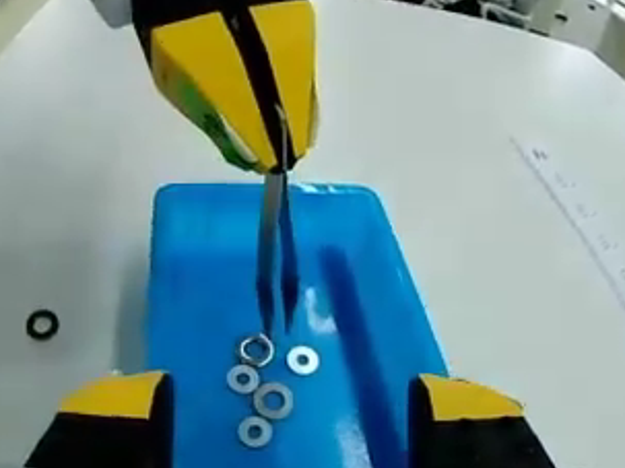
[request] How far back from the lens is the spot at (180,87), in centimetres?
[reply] 11.3cm.
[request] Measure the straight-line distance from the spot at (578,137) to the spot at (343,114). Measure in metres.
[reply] 0.335m.
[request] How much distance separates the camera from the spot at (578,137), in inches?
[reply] 19.2in.
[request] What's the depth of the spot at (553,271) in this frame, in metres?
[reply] 0.308m.
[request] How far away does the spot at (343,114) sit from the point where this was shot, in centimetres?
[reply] 40.1cm.
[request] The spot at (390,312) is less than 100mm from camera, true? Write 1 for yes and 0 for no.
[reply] 0
